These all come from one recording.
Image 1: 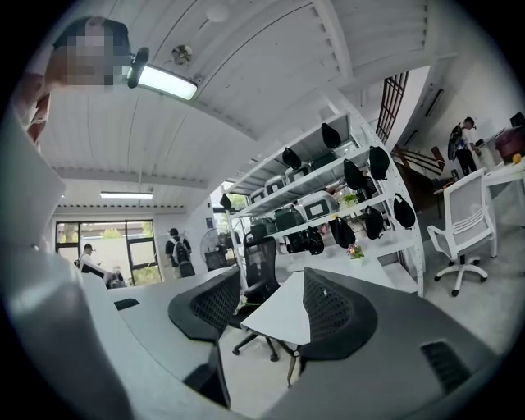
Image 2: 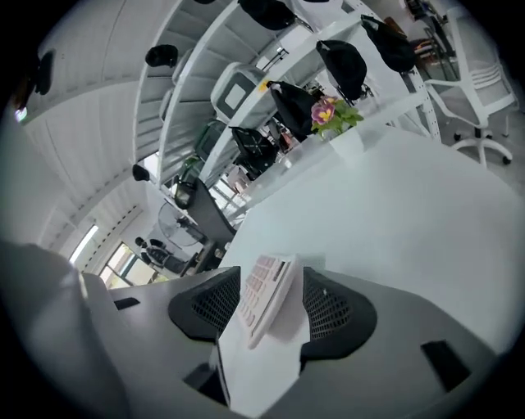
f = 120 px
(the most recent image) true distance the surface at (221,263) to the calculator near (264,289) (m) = 0.32
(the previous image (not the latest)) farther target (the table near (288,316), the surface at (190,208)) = surface at (190,208)
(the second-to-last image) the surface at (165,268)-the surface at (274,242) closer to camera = surface at (274,242)
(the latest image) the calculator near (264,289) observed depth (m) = 0.17
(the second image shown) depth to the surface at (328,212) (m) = 0.21
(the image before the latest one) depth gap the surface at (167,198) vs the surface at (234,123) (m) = 1.58
